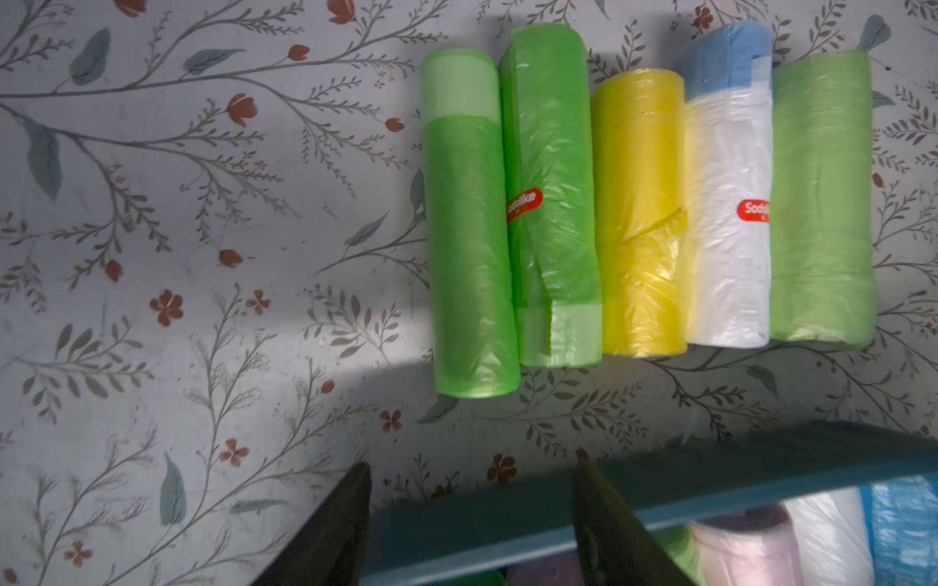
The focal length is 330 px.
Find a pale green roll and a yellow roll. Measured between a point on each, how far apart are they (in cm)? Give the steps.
Pale green roll: pixel (823, 202), depth ≈ 15.6 cm
Yellow roll: pixel (640, 217), depth ≈ 15.1 cm
Difference in the image plane ≈ 9.0 cm
Depth difference = 15.6 - 15.1 = 0.5 cm
Straight-line distance = sqrt(difference in the image plane^2 + depth difference^2) = sqrt(9.0^2 + 0.5^2) = 9.0 cm
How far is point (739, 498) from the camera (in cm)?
12.0
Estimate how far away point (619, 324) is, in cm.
15.4
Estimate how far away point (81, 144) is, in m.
0.168
